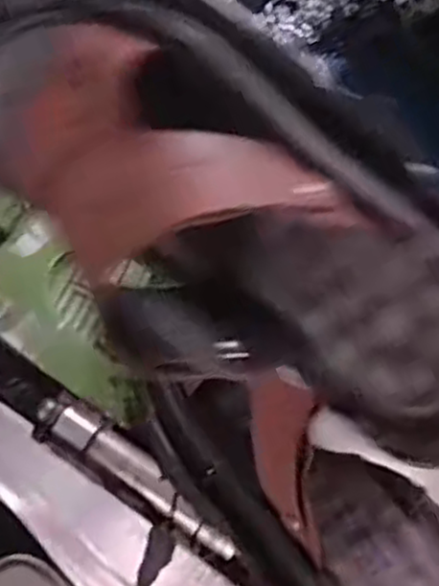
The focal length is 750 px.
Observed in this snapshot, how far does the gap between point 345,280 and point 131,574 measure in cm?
23.1

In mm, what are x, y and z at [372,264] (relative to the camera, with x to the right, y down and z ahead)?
(63, -12, 306)

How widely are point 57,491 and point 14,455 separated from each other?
3.7cm

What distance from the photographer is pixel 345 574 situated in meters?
0.417

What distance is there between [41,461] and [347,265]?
0.822 feet

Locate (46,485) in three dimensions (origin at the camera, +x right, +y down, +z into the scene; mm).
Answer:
(-102, 114, 458)

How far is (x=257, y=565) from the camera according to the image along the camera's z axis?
1.405 feet

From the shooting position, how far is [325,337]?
1.071ft

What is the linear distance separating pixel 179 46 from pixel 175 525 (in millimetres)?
278

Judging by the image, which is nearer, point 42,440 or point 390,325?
point 390,325

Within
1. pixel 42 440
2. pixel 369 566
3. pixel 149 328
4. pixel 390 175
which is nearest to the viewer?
pixel 390 175

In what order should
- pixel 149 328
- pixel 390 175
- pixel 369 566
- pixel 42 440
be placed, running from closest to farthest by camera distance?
pixel 390 175, pixel 149 328, pixel 369 566, pixel 42 440

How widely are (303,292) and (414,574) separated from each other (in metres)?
0.191

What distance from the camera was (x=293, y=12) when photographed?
889 millimetres

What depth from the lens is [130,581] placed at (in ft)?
1.439

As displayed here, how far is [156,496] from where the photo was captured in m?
0.457

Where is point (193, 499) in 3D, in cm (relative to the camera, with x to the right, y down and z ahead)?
(-1.5, 12.2, 45.4)

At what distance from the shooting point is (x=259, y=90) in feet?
1.030

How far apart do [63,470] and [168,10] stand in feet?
0.913

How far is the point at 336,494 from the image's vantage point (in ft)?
1.444

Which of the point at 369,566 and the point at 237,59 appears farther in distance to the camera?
the point at 369,566

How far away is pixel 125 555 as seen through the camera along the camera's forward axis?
445 mm
